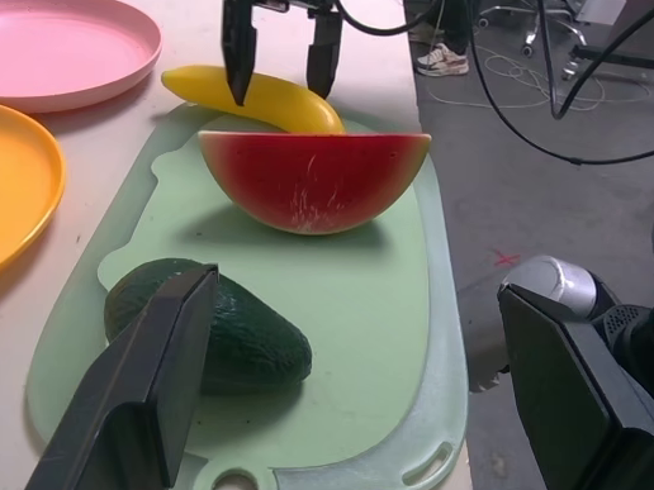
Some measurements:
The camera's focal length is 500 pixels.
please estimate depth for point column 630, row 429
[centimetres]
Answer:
7.6 cm
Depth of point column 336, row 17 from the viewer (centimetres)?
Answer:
40.1 cm
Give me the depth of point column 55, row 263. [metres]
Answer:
0.278 m
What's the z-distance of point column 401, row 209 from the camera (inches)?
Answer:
13.7 in
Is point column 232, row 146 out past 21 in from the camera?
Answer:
no
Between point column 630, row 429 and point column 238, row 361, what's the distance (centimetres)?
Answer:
15.1 cm
